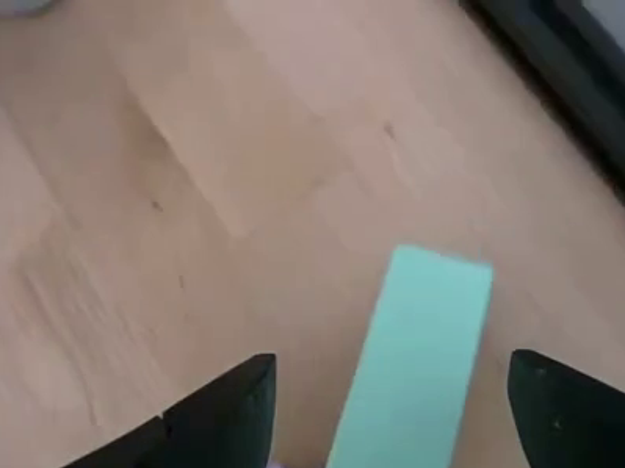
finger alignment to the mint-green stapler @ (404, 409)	Right: 0.5 cm and down: 1.7 cm.
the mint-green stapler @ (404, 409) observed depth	12.5 cm.
